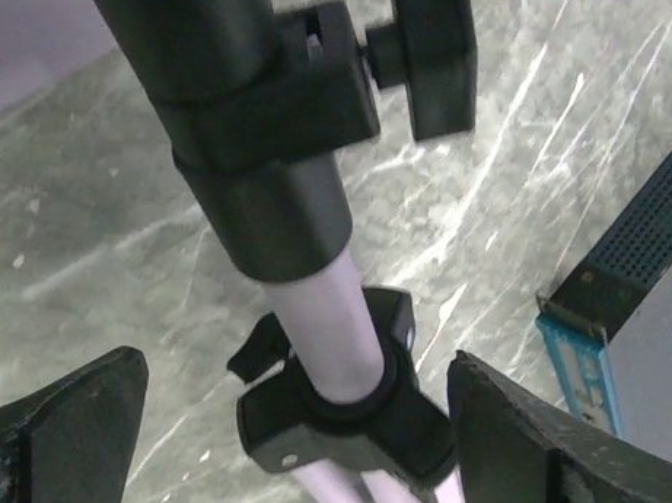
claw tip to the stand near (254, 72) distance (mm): 79
